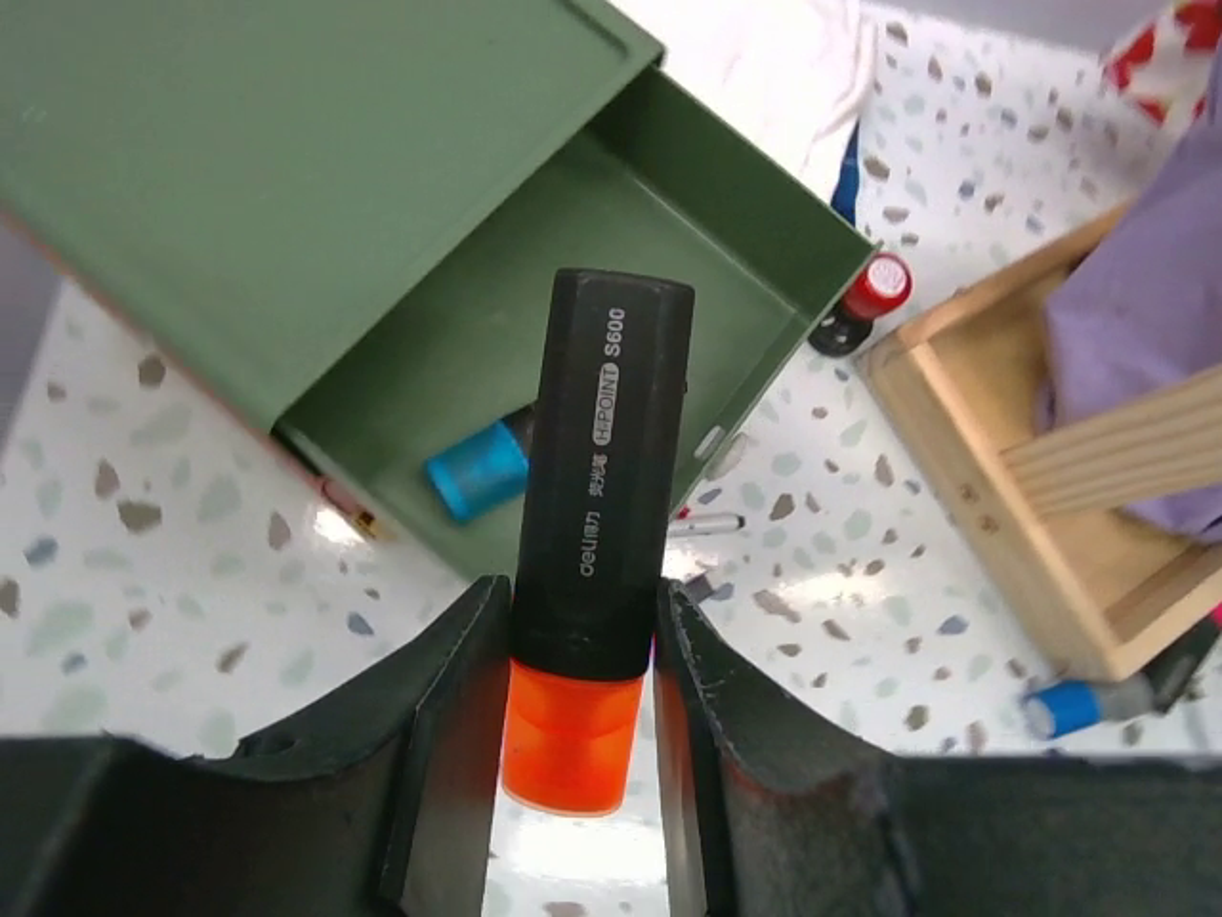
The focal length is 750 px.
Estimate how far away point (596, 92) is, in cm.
24.7
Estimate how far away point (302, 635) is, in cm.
39.4
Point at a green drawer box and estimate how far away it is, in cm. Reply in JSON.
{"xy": [337, 199], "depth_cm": 22.2}
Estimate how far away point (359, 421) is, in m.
0.273
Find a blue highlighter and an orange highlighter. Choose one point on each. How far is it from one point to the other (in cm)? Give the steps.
Blue highlighter: at (482, 472), depth ≈ 26.4 cm
Orange highlighter: at (613, 383), depth ≈ 12.4 cm
Difference in the image plane ≈ 5.1 cm
Depth difference = 26.4 - 12.4 = 14.0 cm
Total distance = sqrt(difference in the image plane^2 + depth difference^2) = sqrt(5.1^2 + 14.0^2) = 14.9 cm
